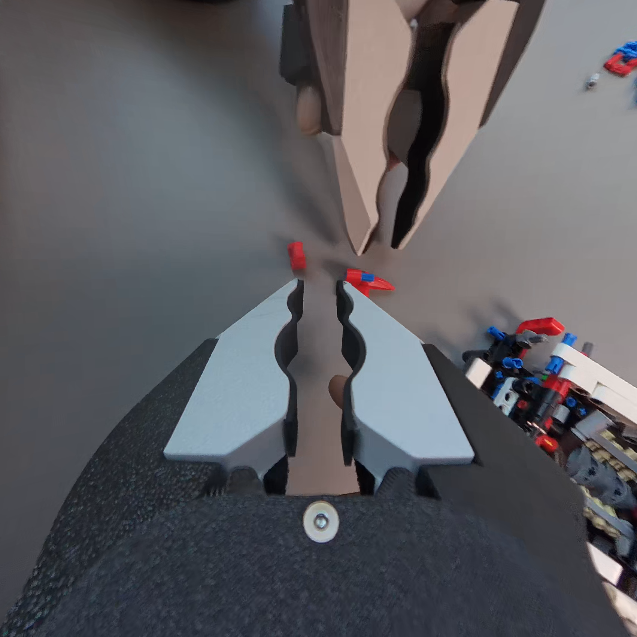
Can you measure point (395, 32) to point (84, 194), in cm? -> About 16.8 centimetres.
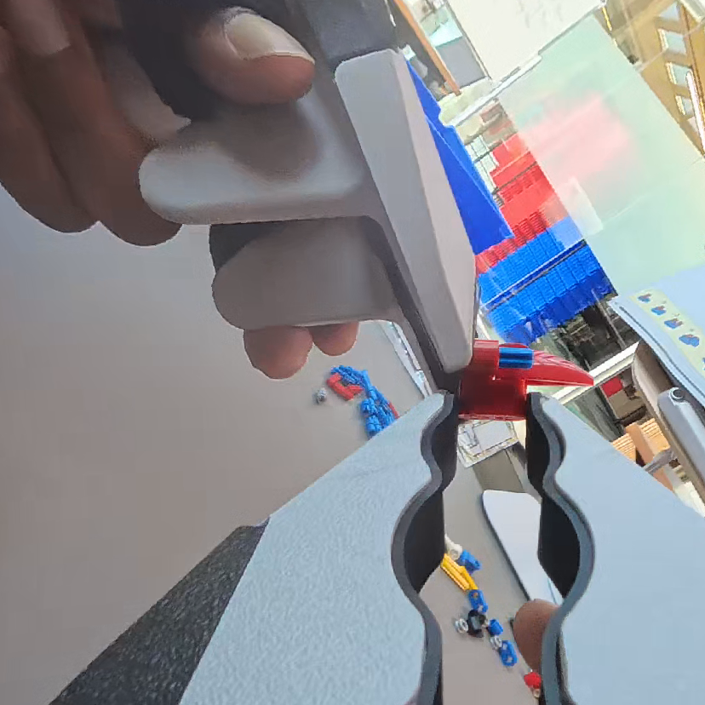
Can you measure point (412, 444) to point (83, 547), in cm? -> About 13.2 centimetres.
